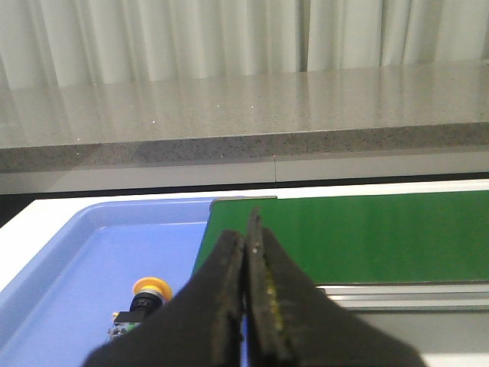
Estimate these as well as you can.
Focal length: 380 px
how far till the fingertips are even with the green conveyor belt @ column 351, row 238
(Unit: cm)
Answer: 20.9 cm
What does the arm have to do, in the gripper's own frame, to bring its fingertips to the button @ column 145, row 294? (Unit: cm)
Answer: 8.9 cm to the left, then 16.1 cm down, then 19.2 cm forward
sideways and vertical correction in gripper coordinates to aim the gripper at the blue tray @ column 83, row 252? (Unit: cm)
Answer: 19.7 cm to the left, then 19.3 cm down
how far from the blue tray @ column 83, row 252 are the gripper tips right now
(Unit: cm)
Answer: 41.8 cm
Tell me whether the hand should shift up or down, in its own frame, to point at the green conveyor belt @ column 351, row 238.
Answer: down
